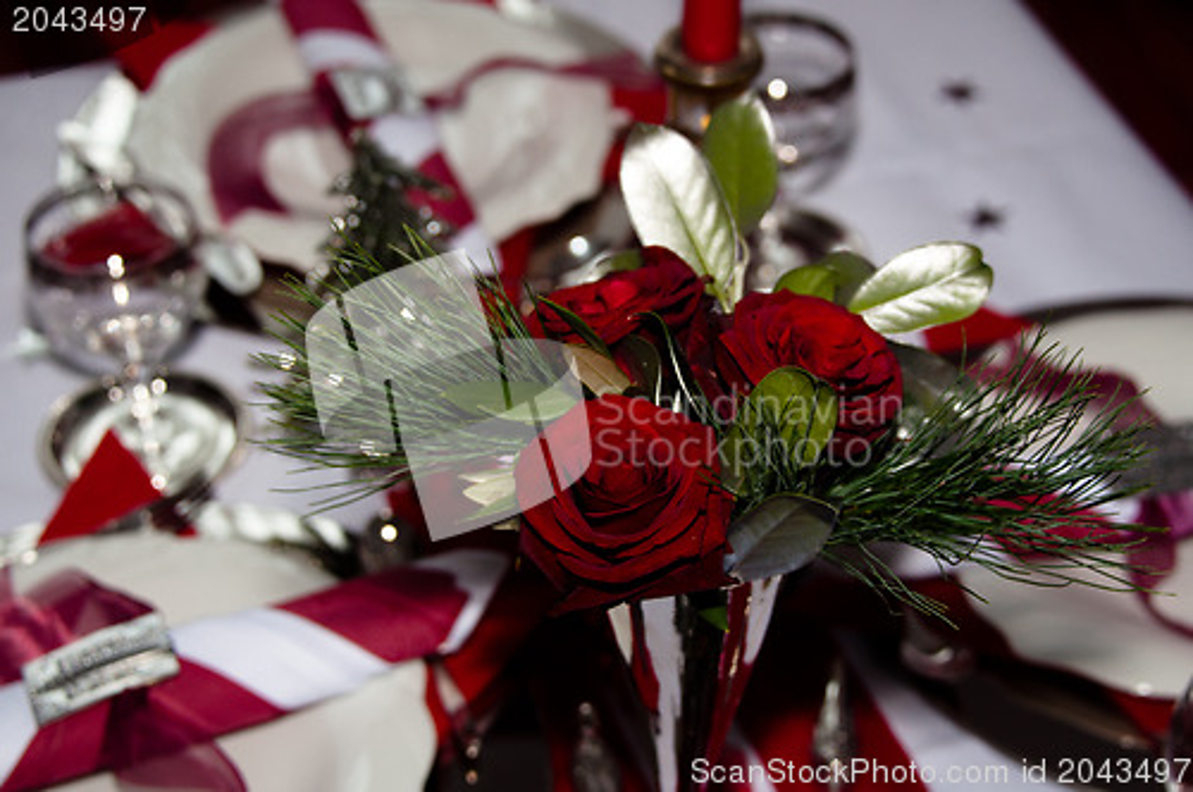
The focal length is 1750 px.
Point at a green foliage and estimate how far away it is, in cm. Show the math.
Pixel: (996, 480)
Opposite edges: (829, 540), (1141, 428)
Size in the image = sqrt((1141 - 829)^2 + (540 - 428)^2) = 331 px
Physical size ≈ 10.6 cm
Depth = focal length * physical size / size in the image = 1750 * 10.6 / 331 = 56.0 cm
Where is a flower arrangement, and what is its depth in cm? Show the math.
Pixel: (726, 401)
Opposite edges: (268, 359), (1134, 452)
Size in the image = sqrt((1134 - 268)^2 + (452 - 359)^2) = 871 px
Physical size ≈ 27.6 cm
Depth = focal length * physical size / size in the image = 1750 * 27.6 / 871 = 55.5 cm
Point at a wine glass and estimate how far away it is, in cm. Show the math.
Pixel: (125, 325)
Opposite edges: (89, 182), (165, 492)
Size in the image = sqrt((165 - 89)^2 + (492 - 182)^2) = 319 px
Physical size ≈ 15.0 cm
Depth = focal length * physical size / size in the image = 1750 * 15.0 / 319 = 82.3 cm
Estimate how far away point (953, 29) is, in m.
1.079
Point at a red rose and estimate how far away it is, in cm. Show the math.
Pixel: (626, 504)
Opposite edges: (518, 459), (726, 547)
Size in the image = sqrt((726 - 518)^2 + (547 - 459)^2) = 226 px
Physical size ≈ 6.7 cm
Depth = focal length * physical size / size in the image = 1750 * 6.7 / 226 = 51.9 cm
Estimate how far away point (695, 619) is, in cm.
57.9
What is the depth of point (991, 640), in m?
0.693
